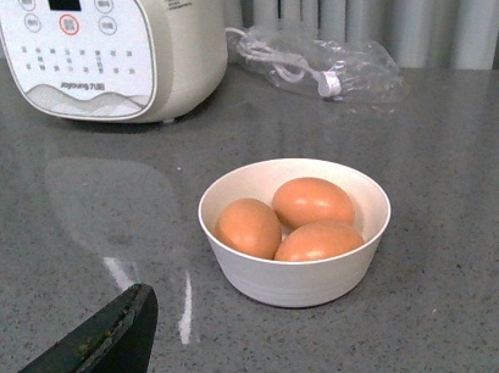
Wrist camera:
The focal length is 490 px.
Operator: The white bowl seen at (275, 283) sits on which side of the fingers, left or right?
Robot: Left, no doubt.
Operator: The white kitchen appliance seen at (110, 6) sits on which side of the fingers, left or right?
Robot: Left, no doubt.
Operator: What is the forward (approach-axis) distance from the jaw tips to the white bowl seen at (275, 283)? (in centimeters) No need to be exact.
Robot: Still 13 centimeters.
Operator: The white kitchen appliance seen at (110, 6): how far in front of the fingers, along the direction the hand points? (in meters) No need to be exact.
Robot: Approximately 0.37 meters.
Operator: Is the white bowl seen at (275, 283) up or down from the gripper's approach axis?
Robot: It's down.
